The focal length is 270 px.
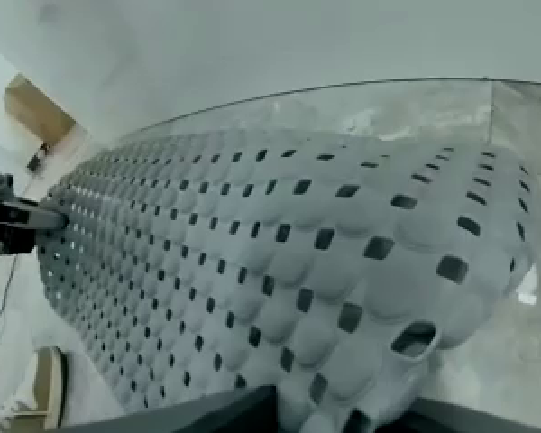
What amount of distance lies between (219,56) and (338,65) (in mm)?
181

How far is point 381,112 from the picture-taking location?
27.8 centimetres

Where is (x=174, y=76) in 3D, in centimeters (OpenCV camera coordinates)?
(-17.1, -24.3, 45.9)

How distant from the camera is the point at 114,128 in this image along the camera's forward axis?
0.71m

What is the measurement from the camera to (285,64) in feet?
1.14

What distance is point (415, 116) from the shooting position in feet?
0.83

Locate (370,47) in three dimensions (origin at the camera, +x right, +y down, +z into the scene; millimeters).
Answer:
(106, -196, 278)

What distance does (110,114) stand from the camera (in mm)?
653

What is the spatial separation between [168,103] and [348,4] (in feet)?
1.26

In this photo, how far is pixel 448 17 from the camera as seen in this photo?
213mm

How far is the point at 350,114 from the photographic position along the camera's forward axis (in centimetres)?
30.0

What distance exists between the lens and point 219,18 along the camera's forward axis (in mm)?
344

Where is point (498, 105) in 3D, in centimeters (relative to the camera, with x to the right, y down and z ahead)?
(21.5, -11.9, 20.5)

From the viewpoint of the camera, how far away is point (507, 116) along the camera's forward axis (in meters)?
0.20
